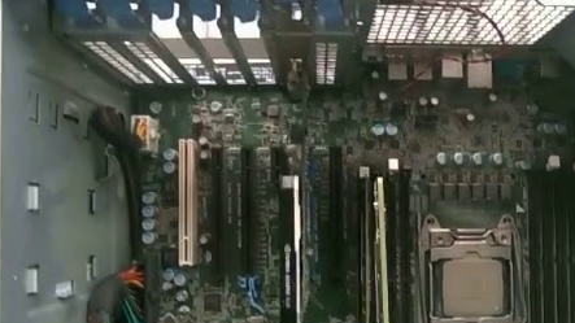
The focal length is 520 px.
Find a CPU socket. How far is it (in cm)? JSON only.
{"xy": [470, 288], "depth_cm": 36.3}
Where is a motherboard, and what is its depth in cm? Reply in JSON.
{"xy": [262, 226], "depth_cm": 36.1}
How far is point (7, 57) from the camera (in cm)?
21.7
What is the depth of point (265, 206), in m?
0.362
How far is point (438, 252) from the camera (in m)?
0.364
